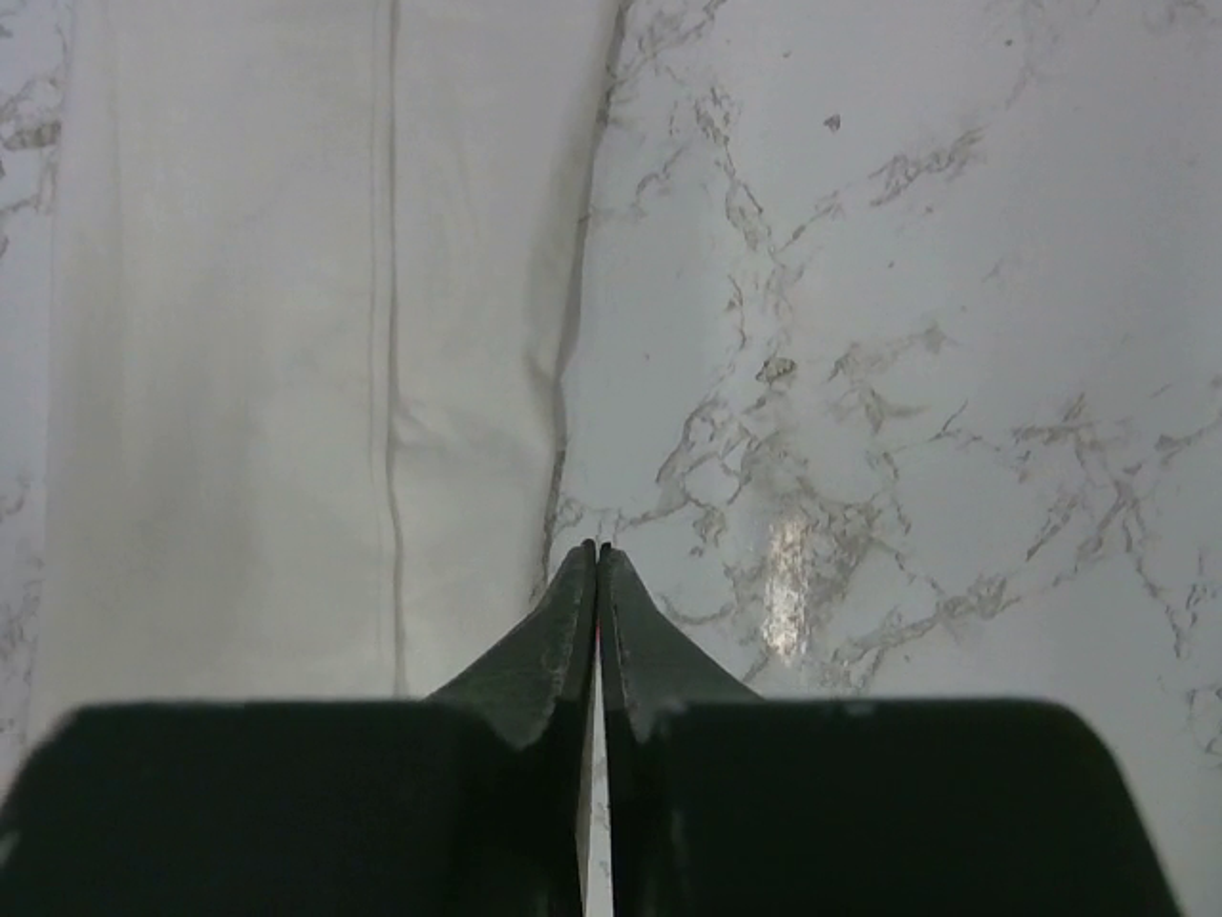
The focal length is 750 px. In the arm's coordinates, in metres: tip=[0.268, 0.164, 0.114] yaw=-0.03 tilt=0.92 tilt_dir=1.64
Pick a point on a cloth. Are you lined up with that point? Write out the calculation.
Cloth: at (319, 195)
Going straight down, the gripper lands at: (640, 536)
Gap right in the picture: about -0.110 m
Gap up in the picture: about 0.118 m
Picture right, in the arm's axes = (cos(yaw), sin(yaw)) = (cos(-0.03), sin(-0.03)) = (1.000, -0.030)
Picture up, in the arm's axes = (-sin(yaw), cos(yaw)) = (0.030, 1.000)
Move = gap right * picture right + gap up * picture up = -0.110 * (1.000, -0.030) + 0.118 * (0.030, 1.000) = (-0.106, 0.121) m
Goal = tip + move = (0.268, 0.164) + (-0.106, 0.121) = (0.162, 0.285) m
Distance to move = sqrt((-0.106)^2 + 0.121^2) = 0.161 m
Lined up (within 0.02 m)? 0.161 >= 0.02, so no
